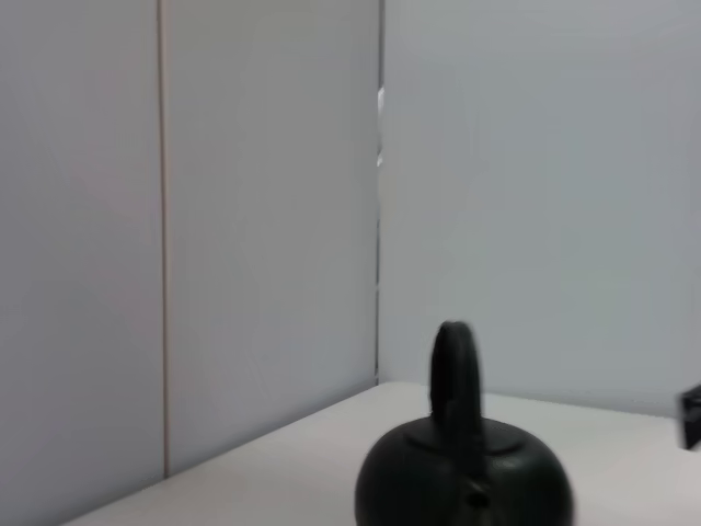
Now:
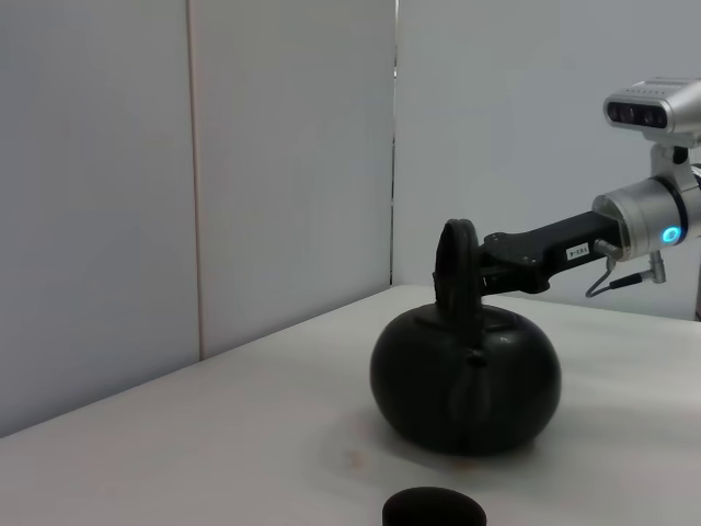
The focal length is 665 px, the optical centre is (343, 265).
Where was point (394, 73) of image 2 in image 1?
[378, 164]
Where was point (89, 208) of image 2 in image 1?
[41, 312]
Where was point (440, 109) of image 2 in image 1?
[425, 199]
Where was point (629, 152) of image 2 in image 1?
[622, 244]
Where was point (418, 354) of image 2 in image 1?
[411, 483]
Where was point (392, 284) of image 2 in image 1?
[379, 380]
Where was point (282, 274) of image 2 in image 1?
[259, 375]
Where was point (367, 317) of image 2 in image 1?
[352, 420]
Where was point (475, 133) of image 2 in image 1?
[462, 223]
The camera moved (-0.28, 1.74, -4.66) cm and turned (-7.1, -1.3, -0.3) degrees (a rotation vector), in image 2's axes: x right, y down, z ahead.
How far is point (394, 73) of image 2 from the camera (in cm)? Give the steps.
In image 1: (378, 164)
Lens distortion: small
Corrected for the turn = (378, 164) rotated by (7.1, 1.3, 0.3) degrees = (395, 78)
Parallax in y = 78 - 73 = 5 px, too small to triangulate
Depth ~ 91.6 cm
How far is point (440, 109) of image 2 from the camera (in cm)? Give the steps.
In image 1: (425, 199)
Lens distortion: small
Corrected for the turn = (425, 199) rotated by (7.1, 1.3, 0.3) degrees = (443, 114)
Parallax in y = 114 - 109 = 5 px, too small to triangulate
Depth ~ 90.1 cm
